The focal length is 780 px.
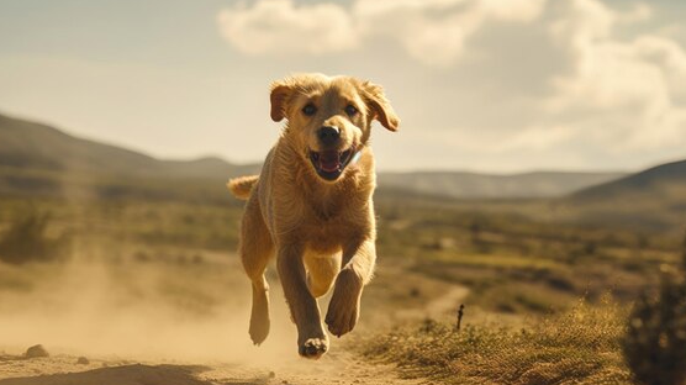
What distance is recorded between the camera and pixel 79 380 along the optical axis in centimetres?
636

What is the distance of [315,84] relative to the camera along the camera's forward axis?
8.26 meters

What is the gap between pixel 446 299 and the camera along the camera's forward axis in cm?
3381

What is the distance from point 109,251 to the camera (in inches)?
1561

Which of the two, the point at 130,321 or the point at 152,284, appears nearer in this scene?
the point at 130,321

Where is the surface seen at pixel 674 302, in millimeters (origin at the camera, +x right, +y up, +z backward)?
(2035, -678, -4828)

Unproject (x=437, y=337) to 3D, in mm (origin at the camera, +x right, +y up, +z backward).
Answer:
(1290, -1981, -10713)

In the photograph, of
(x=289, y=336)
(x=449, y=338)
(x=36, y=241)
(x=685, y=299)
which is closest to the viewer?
(x=685, y=299)

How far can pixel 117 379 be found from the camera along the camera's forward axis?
6448 millimetres

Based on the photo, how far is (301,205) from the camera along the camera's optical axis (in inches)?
320

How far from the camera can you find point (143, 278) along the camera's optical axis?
28107 millimetres

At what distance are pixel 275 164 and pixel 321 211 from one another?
827mm

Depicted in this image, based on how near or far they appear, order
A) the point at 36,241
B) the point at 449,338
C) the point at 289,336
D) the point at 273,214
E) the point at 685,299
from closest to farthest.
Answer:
the point at 685,299 < the point at 273,214 < the point at 449,338 < the point at 289,336 < the point at 36,241

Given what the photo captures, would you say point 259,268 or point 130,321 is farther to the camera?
point 130,321

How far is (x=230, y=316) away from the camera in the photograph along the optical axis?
19.0 m

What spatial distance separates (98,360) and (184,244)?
44550mm

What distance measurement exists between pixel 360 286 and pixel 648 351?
9.95 feet

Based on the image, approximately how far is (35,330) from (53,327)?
59cm

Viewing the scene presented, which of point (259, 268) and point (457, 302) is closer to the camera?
point (259, 268)

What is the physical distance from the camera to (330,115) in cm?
780

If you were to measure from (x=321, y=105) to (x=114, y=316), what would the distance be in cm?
1196

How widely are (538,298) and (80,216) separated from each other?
175 feet

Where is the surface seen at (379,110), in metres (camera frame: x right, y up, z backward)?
(0.39, 0.89, -8.46)
